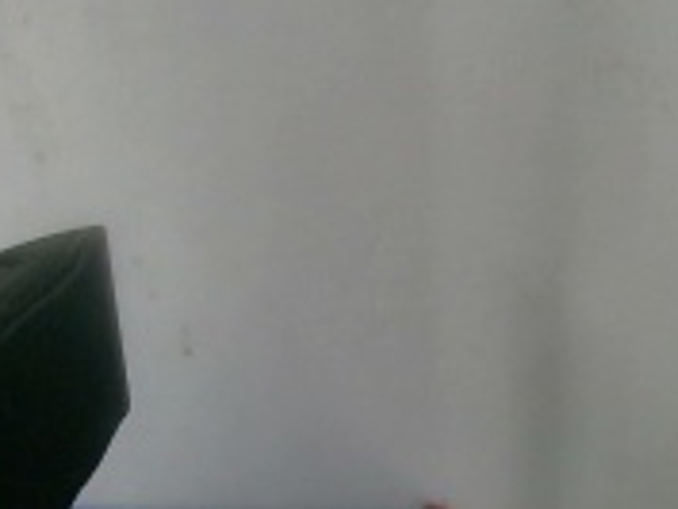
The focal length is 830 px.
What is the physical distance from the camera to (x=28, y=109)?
0.257m

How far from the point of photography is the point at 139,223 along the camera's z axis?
0.849ft

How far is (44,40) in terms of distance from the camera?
0.821ft

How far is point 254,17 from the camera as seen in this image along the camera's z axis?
23.4 centimetres

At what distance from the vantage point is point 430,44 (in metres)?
0.224

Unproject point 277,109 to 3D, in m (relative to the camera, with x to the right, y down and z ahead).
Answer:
(-0.017, -0.042, 0.239)

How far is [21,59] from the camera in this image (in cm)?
25.4

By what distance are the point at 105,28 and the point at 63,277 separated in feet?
0.578

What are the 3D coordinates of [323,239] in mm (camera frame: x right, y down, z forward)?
(-4, -5, 246)

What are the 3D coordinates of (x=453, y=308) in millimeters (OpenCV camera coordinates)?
(34, 16, 243)

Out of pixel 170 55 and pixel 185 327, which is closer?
pixel 170 55

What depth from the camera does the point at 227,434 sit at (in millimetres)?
272

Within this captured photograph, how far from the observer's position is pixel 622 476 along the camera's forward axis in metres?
0.245

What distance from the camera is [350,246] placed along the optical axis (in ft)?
0.804

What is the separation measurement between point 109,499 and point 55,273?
22.3cm

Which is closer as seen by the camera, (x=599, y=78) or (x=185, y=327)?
(x=599, y=78)

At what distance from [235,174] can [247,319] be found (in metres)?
0.045

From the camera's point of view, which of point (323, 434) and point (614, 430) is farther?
point (323, 434)

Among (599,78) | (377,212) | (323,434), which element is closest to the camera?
(599,78)

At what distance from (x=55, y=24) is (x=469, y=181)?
0.422 ft

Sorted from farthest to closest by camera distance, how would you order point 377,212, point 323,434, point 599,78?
point 323,434 → point 377,212 → point 599,78

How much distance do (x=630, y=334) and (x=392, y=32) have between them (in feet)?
0.356

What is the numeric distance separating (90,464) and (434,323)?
164 mm
